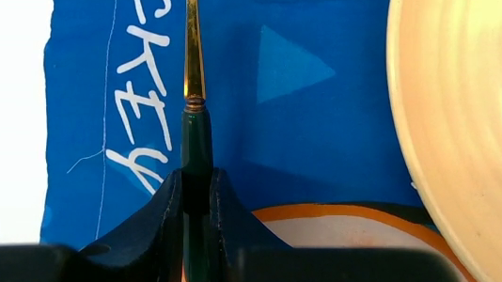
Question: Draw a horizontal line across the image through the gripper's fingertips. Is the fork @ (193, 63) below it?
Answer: Nope.

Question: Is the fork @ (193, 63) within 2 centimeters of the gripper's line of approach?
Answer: Nope.

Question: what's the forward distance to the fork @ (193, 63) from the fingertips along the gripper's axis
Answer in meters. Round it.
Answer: 0.02 meters.

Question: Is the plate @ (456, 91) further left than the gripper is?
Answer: Nope.

